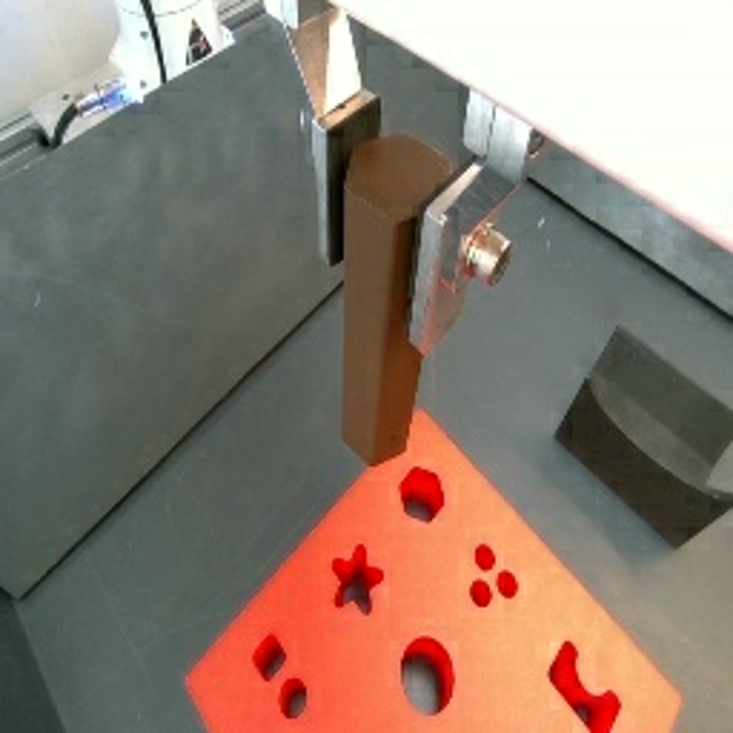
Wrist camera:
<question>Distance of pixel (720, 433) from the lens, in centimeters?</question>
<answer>39.3 cm</answer>
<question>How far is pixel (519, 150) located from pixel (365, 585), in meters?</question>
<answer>0.297 m</answer>
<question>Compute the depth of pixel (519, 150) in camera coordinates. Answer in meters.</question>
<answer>0.097 m</answer>
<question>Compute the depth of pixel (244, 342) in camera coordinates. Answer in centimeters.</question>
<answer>44.3 cm</answer>
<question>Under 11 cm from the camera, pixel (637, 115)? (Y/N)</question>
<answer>Y</answer>
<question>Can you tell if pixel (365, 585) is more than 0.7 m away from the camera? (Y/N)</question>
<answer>N</answer>
